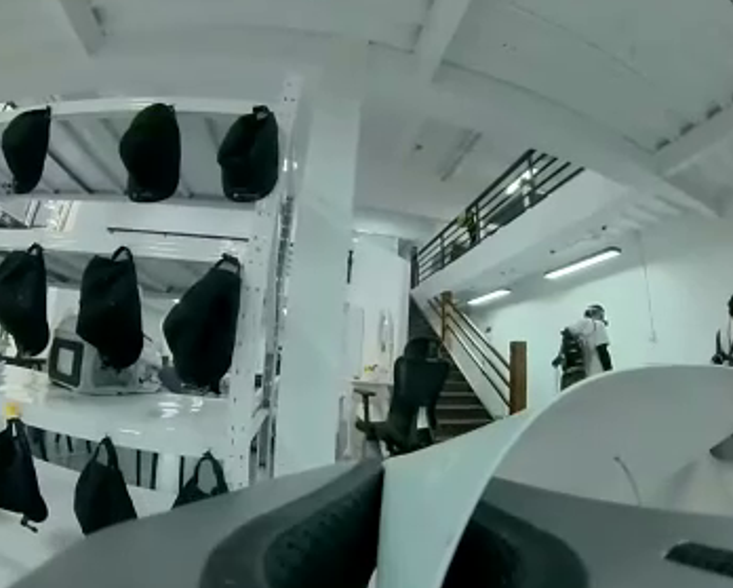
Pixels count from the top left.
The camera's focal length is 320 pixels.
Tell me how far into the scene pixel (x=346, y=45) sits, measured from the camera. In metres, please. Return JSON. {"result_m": 1.46}
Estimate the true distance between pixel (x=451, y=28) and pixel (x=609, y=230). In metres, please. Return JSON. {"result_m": 3.17}
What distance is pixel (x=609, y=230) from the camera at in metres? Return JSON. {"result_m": 3.16}
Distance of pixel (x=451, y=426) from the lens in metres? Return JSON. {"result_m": 3.49}
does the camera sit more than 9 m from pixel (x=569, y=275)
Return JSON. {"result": false}
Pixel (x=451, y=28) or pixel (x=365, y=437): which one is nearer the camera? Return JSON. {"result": "pixel (x=451, y=28)"}
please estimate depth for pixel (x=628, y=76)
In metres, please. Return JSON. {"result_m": 1.34}
